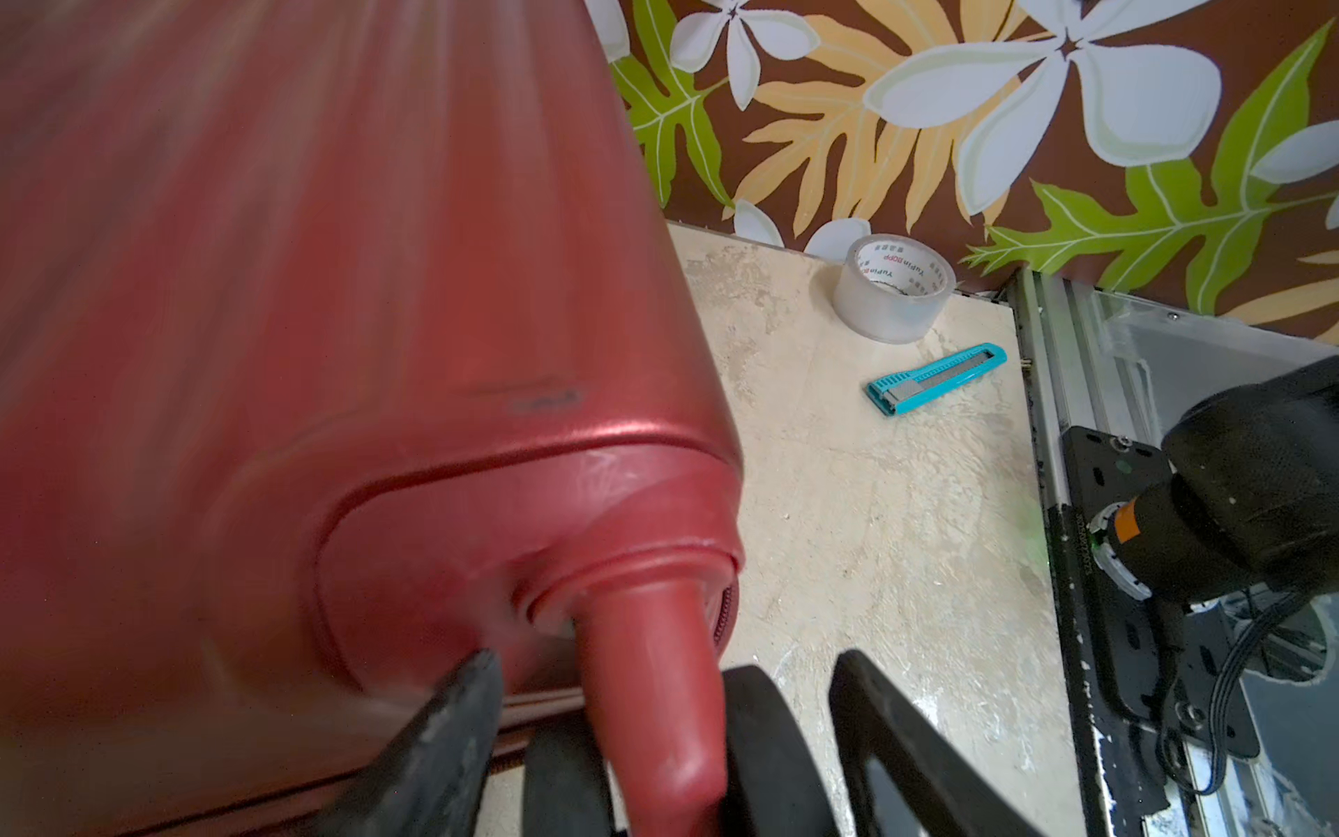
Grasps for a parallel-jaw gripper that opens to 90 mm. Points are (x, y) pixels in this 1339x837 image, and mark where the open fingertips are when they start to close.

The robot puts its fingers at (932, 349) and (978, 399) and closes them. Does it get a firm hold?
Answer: Yes

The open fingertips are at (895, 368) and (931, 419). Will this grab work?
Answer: Yes

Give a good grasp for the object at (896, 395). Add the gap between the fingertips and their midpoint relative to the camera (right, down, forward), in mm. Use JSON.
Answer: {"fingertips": [[909, 361], [981, 395]], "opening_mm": 62, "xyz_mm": [244, -30, 410]}

